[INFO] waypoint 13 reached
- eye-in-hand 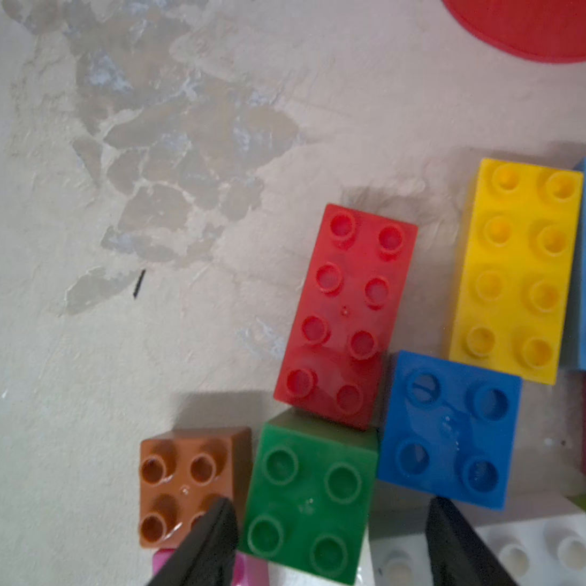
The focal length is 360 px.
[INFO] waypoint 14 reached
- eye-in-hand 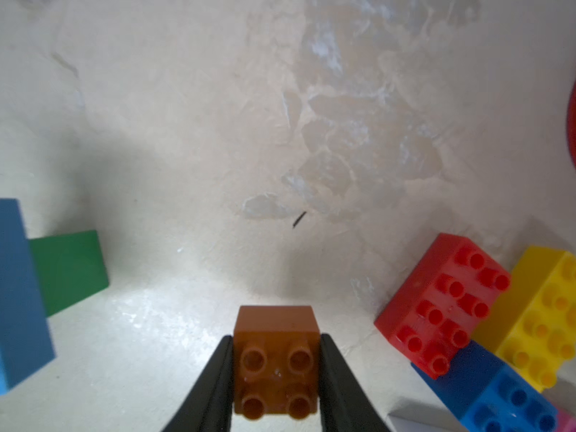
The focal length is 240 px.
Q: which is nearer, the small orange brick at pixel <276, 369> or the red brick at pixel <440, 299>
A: the small orange brick
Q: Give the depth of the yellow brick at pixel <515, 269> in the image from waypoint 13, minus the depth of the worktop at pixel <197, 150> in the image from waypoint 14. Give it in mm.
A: -24 millimetres
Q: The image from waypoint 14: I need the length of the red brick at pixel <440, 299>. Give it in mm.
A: about 62 millimetres
